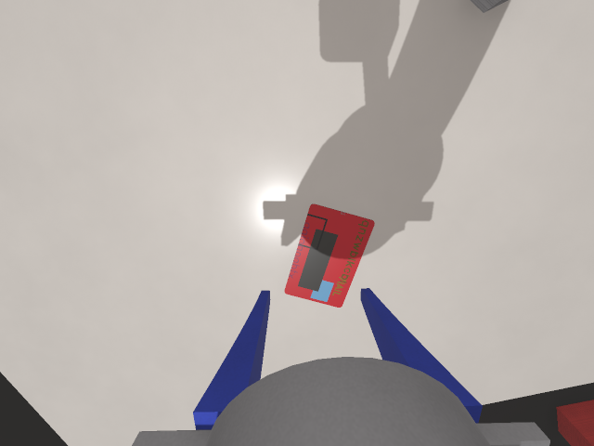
Query: My fingers vs the card: how far apart, left to right? Answer in a sentence.
Result: The side offset from the fingertips to the card works out to 15 mm to the right.
Query: how far r the fingers from point x=99, y=101
Answer in a sentence.
Result: The Euclidean distance from the gripper fingertips to point x=99, y=101 is 205 mm.
Query: left or right of the gripper, point x=458, y=32? Answer in a sentence.
Result: The side of the gripper that point x=458, y=32 is on is the right.
Query: State whether point x=577, y=321 appears left or right of the gripper. Answer in a sentence.
Result: Horizontally, point x=577, y=321 is offset from the gripper to the right.
Query: What's the approach distance from the fingertips to the card? Answer in a sentence.
Result: Depth-wise, along the approach, the card lies in front of the fingers by 53 mm.
Query: Along the approach axis, how far is point x=458, y=32 ahead of the jaws? Answer in a sentence.
Result: To be level with point x=458, y=32, the gripper must still advance 45 mm.
Query: Please estimate how far point x=577, y=321 lies ahead of the gripper tips along its pointing axis. Answer in a sentence.
Result: Ignoring sideways offset, point x=577, y=321 is ahead of the fingertips along the gripper's axis by 45 mm.
